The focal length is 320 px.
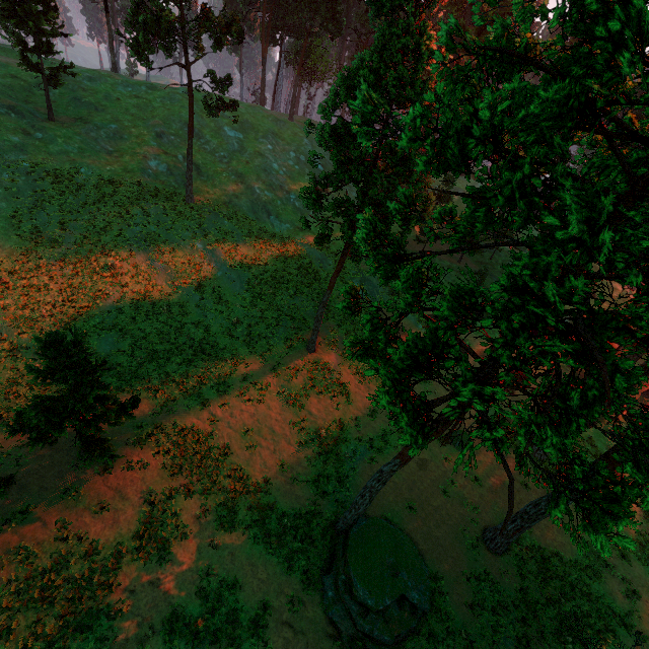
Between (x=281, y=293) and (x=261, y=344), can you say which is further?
(x=281, y=293)

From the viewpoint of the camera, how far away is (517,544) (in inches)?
807

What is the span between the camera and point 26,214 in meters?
26.2

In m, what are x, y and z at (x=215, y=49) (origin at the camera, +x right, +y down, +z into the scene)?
(-8.74, -22.09, 26.03)

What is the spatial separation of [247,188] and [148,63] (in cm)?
1475

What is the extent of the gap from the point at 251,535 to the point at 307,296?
2077 centimetres

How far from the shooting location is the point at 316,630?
15133 mm

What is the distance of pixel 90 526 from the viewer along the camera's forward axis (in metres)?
15.3

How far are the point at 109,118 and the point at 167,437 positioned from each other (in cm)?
3767

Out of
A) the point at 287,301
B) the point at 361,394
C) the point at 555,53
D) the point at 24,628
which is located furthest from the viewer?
the point at 287,301

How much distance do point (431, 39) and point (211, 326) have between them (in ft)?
75.9

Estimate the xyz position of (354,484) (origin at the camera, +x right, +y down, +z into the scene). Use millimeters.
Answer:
(1940, 10359, 21047)

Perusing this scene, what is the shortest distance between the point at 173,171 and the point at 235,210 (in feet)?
25.5

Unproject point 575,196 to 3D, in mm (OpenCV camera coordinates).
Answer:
(3771, -1927, 4875)

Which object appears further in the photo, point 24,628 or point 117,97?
point 117,97

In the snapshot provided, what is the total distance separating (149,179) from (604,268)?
38.7 m

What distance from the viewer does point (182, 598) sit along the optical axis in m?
14.6

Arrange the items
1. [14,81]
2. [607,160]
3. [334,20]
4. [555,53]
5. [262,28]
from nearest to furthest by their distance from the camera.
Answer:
[555,53], [607,160], [14,81], [334,20], [262,28]

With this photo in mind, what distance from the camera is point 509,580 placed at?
18.7 m

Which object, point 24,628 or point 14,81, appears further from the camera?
point 14,81

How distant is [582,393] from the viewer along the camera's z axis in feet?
18.7

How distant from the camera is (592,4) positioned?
14.8 ft

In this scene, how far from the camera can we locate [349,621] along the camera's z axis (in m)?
15.1
